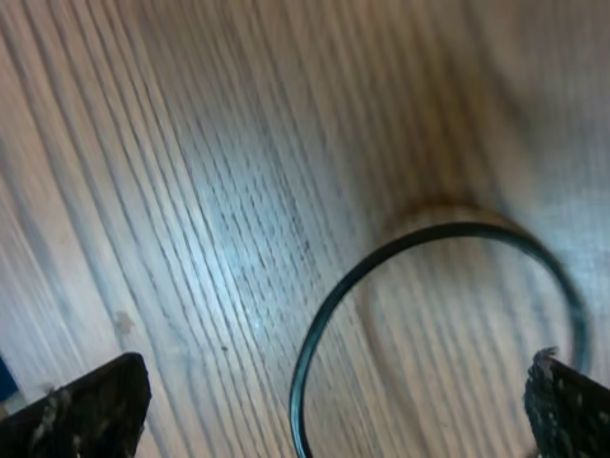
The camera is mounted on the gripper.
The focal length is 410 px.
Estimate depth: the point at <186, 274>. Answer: About 17.8 cm.
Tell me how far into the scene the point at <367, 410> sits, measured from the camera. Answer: About 17.3 cm.
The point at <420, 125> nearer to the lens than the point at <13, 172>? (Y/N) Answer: Y.
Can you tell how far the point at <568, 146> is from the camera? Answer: About 12.4 cm.
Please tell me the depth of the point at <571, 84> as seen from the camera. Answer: About 11.9 cm.
